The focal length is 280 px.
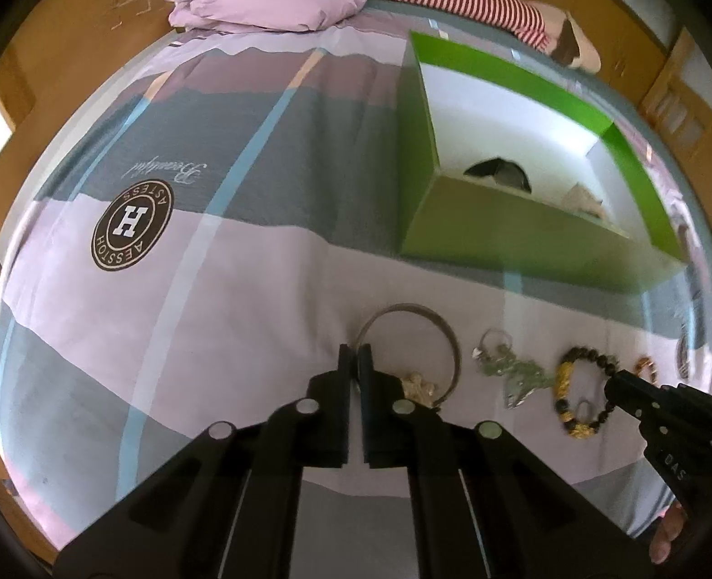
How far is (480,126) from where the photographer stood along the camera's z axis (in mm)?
225

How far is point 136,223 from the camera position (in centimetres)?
15.6

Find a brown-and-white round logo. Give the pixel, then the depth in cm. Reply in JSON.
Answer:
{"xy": [131, 225], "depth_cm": 15.5}

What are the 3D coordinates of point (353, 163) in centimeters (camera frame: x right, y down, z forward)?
(-0.1, -9.2, 18.9)

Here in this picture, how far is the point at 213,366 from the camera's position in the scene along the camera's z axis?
0.131m

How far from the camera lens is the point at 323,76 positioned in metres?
0.232

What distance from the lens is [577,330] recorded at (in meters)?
0.160

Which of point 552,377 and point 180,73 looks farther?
point 180,73

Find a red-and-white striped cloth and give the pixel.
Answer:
(481, 10)

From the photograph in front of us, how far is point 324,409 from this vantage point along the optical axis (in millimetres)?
82

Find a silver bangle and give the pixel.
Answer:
(409,347)

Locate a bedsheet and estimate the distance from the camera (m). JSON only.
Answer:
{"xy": [216, 274], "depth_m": 0.150}

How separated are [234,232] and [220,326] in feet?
0.196

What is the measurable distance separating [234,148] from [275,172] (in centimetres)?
5.0

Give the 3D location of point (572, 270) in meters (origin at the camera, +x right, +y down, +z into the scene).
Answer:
(0.154, -0.012, 0.154)

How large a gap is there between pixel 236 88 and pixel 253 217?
0.605 feet

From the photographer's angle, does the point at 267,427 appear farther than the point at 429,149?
No

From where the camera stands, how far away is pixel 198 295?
144mm

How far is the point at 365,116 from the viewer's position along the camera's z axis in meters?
0.212

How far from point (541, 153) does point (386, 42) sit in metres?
0.286

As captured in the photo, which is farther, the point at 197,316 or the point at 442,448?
the point at 197,316
